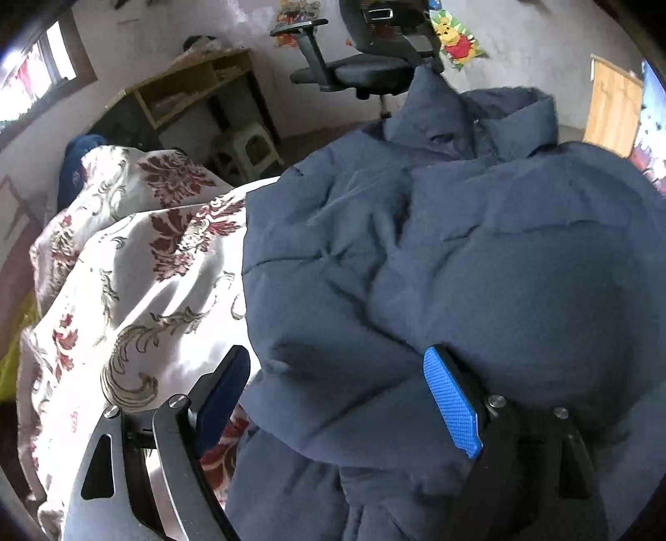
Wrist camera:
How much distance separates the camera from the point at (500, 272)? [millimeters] 93
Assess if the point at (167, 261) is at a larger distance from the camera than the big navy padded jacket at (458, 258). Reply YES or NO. YES.
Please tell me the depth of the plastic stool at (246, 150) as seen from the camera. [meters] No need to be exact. 1.09
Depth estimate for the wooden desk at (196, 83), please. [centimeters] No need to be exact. 63
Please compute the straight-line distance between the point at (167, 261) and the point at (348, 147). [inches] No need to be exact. 10
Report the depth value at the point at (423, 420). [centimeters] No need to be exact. 9
